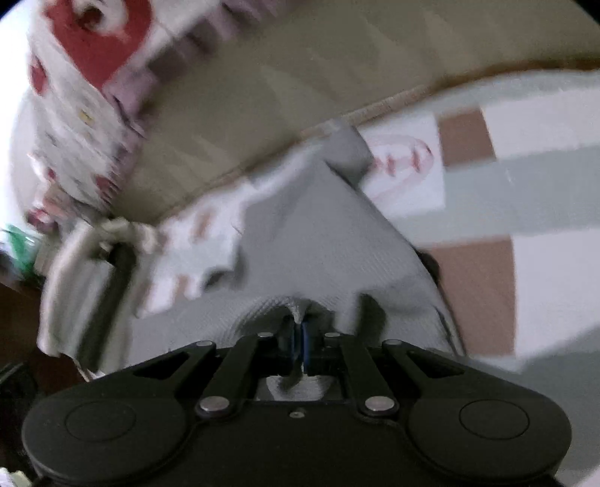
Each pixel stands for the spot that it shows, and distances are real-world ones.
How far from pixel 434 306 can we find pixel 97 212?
1.10 m

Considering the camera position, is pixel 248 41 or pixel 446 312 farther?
pixel 248 41

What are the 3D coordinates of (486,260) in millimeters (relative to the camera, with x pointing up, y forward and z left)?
(0, 137, -112)

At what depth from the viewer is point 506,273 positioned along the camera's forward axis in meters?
0.12

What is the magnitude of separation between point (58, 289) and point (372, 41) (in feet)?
2.29

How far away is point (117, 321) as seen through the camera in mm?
543

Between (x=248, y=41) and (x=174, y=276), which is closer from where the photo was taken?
(x=248, y=41)

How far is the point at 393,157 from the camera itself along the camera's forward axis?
0.23 metres

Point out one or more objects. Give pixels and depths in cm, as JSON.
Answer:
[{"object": "bedsheet", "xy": [476, 292], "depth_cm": 13.5}]

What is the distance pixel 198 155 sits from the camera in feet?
1.46

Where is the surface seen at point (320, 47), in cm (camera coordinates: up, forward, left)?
(21.2, 21.8, -2.4)

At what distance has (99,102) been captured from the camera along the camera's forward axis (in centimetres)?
32.8

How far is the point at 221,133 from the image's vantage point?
38.0 cm

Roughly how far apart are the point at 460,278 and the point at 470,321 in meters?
0.03

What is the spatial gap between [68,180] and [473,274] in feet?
3.35

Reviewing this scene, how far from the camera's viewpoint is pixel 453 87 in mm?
201

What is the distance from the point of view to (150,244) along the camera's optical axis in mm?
619

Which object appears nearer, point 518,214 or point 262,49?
point 518,214
